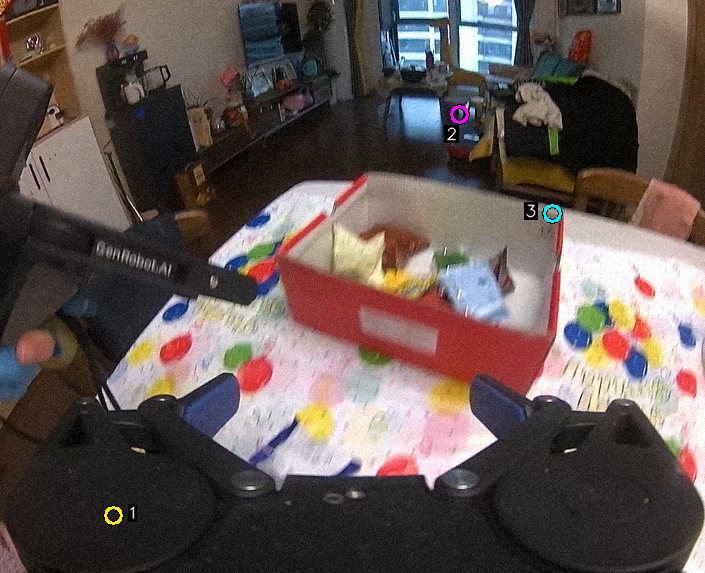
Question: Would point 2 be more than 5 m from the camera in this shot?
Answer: No

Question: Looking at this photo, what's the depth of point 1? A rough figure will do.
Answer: 0.04 m

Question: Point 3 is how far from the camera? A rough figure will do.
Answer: 0.39 m

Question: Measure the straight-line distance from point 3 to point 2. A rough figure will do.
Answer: 3.85 m

